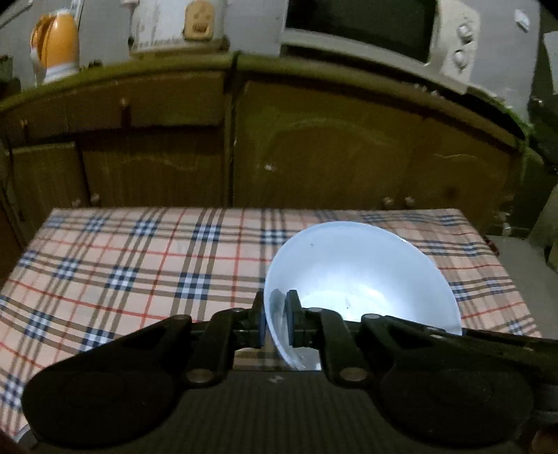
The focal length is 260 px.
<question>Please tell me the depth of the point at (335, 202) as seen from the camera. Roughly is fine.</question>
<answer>0.57 m</answer>
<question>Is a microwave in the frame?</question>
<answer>Yes</answer>
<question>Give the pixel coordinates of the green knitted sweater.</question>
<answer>I don't see a green knitted sweater.</answer>
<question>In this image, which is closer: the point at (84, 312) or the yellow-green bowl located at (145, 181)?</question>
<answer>I'd need a view that shows the yellow-green bowl, and this one doesn't.</answer>
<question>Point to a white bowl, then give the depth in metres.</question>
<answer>(359, 275), 0.20 m</answer>
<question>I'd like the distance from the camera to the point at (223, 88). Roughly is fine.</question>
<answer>0.40 m</answer>
